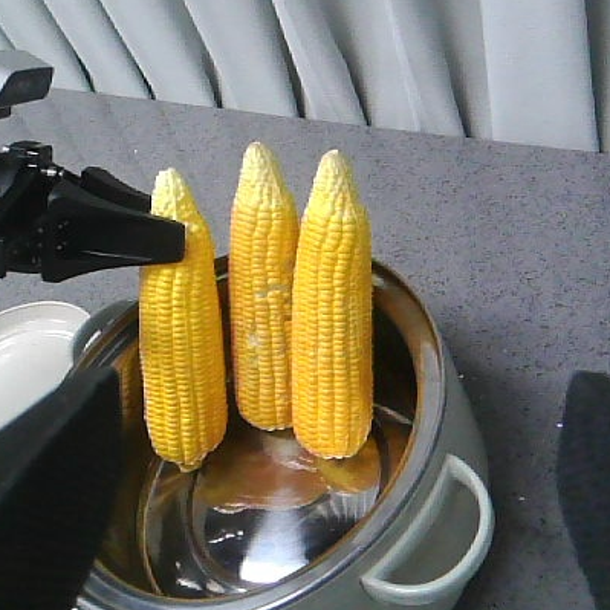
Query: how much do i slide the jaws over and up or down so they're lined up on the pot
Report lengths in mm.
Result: 24 right, 190 down
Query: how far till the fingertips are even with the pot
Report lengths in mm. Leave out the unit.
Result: 162
